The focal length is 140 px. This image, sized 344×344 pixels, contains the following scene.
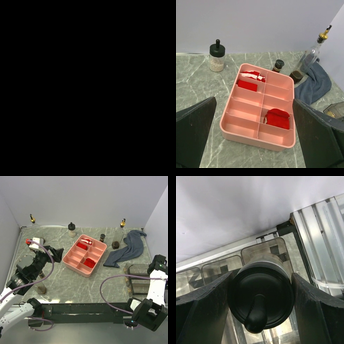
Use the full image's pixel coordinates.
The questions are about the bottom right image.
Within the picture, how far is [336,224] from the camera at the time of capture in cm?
27.0

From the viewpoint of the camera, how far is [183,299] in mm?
80

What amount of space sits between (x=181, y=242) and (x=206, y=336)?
0.681 ft

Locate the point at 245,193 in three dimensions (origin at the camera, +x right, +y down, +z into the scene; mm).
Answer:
(-19, -84, 173)

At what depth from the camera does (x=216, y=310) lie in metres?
0.10

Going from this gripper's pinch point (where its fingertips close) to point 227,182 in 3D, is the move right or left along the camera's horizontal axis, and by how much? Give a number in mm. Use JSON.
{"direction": "left", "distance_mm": 37}

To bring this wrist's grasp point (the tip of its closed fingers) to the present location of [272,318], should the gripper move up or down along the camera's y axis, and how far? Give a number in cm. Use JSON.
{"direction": "down", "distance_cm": 3.5}

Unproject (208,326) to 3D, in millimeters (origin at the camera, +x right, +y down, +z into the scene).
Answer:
(-33, 44, 91)

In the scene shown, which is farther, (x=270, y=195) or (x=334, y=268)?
(x=334, y=268)

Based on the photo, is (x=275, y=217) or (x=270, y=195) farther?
(x=275, y=217)

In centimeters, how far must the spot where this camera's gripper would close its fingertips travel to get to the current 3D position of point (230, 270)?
17.2

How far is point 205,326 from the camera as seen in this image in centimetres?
8.6

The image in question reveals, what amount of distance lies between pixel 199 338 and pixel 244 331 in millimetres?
240

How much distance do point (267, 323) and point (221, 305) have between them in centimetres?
4.6

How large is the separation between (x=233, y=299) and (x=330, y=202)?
270 mm

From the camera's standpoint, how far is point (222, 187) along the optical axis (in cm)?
15.1

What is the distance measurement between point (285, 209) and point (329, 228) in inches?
3.95

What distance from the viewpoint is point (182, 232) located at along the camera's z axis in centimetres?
21.6

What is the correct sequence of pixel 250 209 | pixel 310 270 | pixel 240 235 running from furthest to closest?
pixel 240 235, pixel 310 270, pixel 250 209

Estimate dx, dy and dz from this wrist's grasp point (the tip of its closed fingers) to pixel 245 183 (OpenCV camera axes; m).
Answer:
(-0.019, -0.105, 0.008)

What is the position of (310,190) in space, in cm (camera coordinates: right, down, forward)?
(8.3, -11.4, 21.9)

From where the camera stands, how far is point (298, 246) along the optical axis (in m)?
0.29

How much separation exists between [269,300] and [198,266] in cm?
25.5

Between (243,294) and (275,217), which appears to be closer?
(243,294)

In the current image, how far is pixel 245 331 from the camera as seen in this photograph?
295 mm

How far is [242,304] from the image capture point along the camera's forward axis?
126 millimetres

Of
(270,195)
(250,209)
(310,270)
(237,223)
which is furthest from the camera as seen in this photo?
(310,270)
